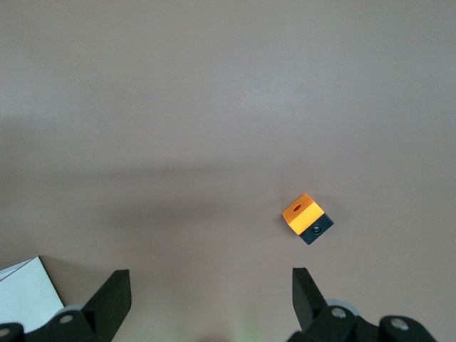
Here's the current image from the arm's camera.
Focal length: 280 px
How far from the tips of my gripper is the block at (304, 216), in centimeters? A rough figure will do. 42 cm
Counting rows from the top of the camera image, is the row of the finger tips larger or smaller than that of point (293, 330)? smaller
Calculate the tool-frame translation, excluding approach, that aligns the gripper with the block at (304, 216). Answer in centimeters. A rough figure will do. right: 16 cm and down: 8 cm
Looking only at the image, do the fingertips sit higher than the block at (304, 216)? no
